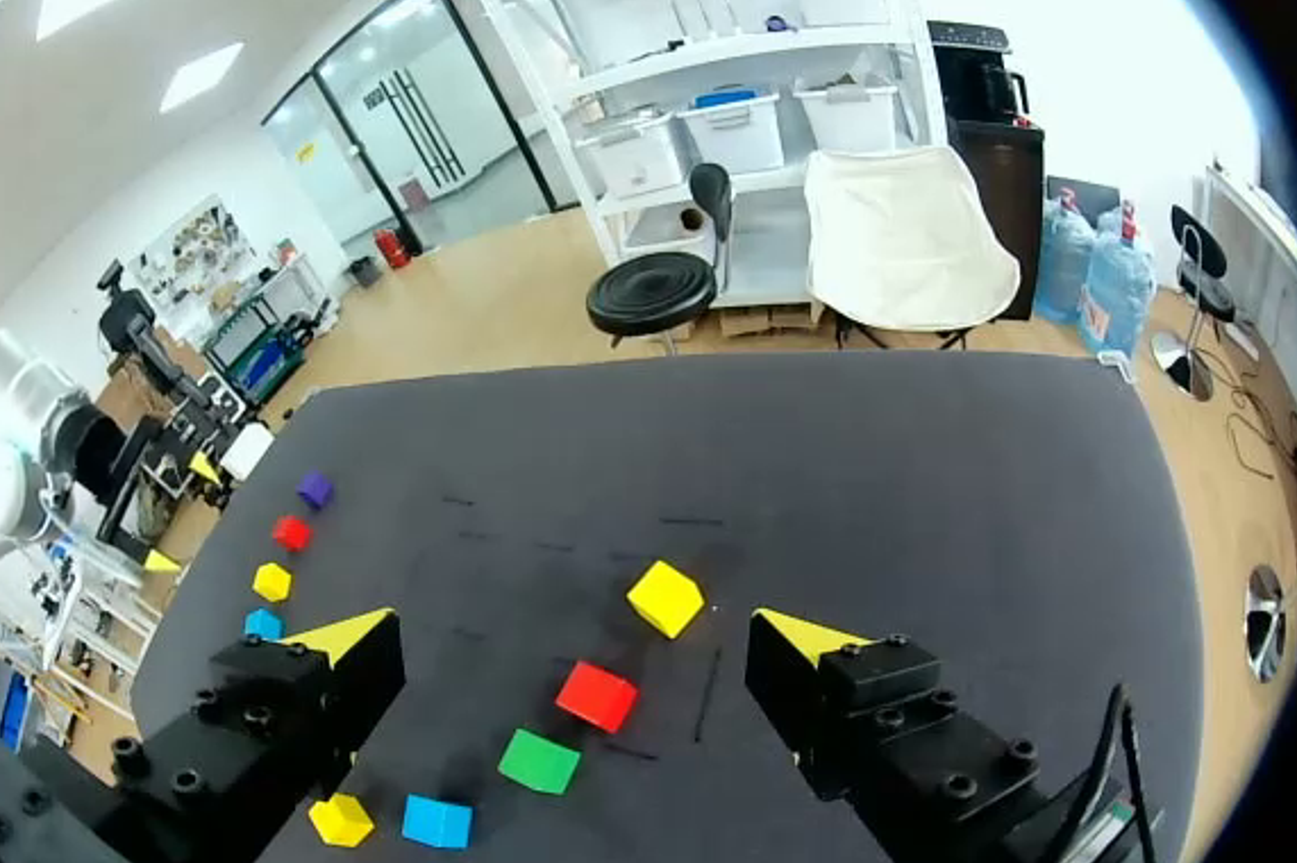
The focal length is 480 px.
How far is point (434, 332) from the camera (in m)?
2.721
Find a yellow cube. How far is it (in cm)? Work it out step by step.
Position in the image: (666, 593)
Opposite edges: (646, 621), (687, 575)
Size in pixels = sqrt((687 - 646)^2 + (621 - 575)^2) = 62 px
True size ≈ 3.5 cm
Distance from the camera = focal length * true size / size in pixels = 480 * 3.5 / 62 = 27.1 cm
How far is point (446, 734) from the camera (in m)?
0.277
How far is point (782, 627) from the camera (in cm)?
8.9
